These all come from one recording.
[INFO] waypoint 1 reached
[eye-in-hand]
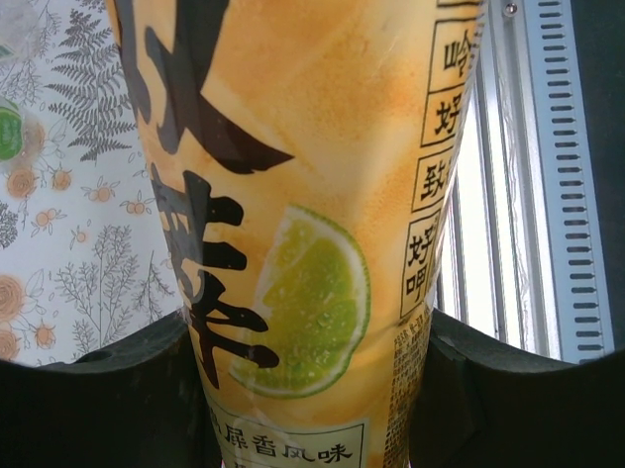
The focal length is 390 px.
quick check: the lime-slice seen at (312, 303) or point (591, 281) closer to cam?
the lime-slice seen at (312, 303)
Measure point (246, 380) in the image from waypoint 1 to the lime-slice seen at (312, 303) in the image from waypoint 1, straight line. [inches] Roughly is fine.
1 inch
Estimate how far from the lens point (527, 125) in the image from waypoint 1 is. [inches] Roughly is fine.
13 inches
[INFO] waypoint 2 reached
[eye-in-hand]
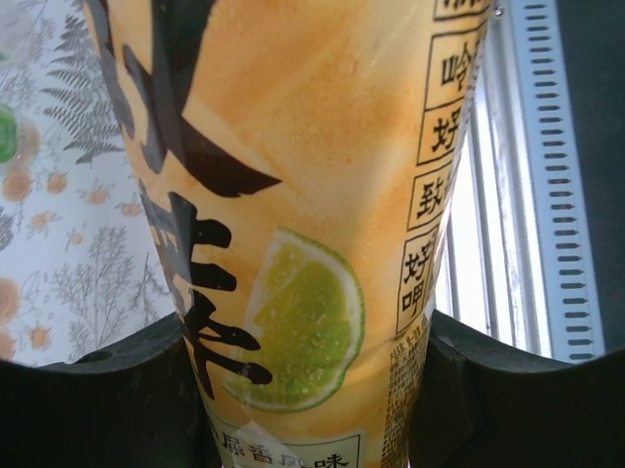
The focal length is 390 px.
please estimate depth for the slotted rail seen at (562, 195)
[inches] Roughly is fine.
13 inches
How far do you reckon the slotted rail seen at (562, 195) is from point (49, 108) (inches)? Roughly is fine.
19 inches
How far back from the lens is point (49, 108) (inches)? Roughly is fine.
14 inches
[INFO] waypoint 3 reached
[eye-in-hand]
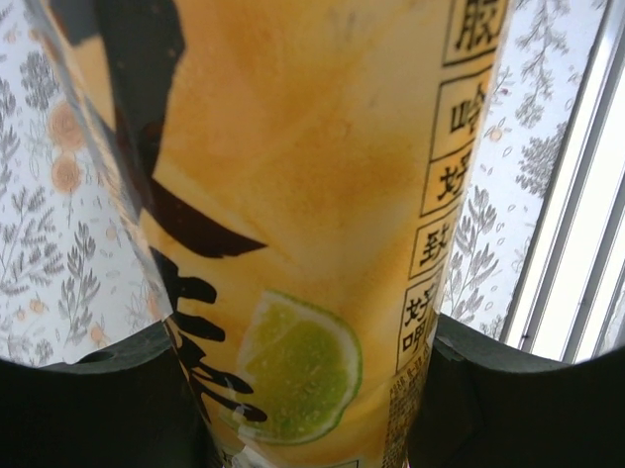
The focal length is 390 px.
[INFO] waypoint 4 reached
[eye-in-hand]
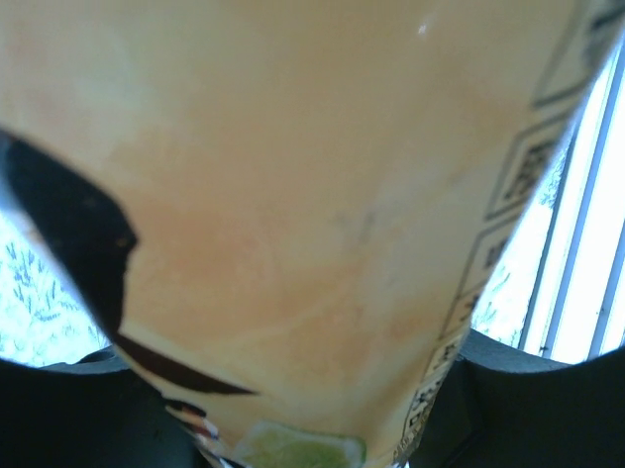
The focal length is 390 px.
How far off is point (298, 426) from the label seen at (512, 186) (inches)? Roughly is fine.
2 inches
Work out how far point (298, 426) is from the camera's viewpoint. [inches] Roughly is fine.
3 inches
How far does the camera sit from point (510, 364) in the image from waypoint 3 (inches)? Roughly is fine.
3 inches
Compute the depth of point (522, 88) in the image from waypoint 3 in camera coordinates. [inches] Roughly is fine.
11 inches
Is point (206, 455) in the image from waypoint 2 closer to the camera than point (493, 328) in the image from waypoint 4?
yes
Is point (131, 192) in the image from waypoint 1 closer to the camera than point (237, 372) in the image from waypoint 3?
no
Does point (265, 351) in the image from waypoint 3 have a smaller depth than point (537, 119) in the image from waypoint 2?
yes
